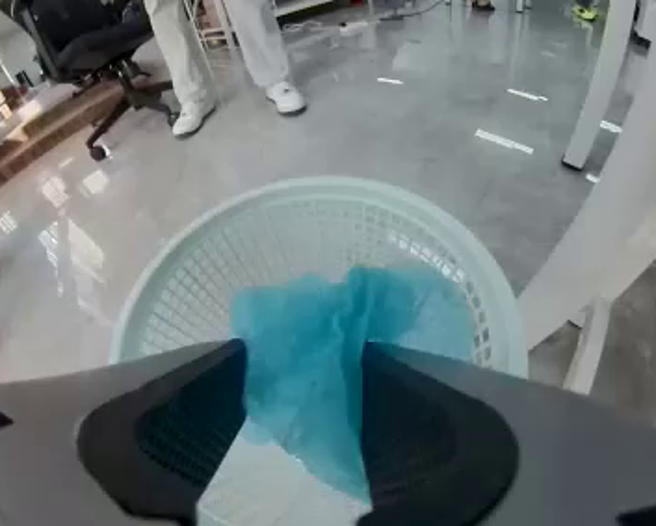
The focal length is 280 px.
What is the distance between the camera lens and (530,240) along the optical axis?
487mm

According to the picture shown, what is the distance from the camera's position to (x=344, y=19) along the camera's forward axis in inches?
73.09

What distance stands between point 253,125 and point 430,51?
1008 mm

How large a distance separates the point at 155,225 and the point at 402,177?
2.031 feet

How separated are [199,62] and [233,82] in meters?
0.43

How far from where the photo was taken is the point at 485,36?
1246mm

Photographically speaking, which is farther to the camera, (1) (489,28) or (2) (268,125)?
(1) (489,28)

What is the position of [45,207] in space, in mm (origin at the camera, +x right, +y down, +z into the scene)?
(-1106, -166, 772)

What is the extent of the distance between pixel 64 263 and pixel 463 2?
375.8 cm

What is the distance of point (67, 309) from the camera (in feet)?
1.64

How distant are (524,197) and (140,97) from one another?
1430 millimetres

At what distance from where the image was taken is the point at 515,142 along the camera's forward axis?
0.65m

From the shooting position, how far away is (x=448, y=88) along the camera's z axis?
86.6 centimetres

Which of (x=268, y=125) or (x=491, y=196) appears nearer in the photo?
(x=491, y=196)

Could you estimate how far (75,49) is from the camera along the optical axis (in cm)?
56.8

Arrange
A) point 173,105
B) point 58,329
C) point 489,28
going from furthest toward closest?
point 489,28
point 173,105
point 58,329

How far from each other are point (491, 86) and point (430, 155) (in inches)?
21.75

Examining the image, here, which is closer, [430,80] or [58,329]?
[58,329]

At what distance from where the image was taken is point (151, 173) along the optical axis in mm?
771

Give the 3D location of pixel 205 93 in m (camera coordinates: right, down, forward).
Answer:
(-0.462, -0.632, 0.869)

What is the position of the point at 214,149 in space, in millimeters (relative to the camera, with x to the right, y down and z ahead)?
(-363, -357, 798)

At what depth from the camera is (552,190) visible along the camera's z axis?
0.55m

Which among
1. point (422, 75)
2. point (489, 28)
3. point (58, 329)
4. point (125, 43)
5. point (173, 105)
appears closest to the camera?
point (58, 329)
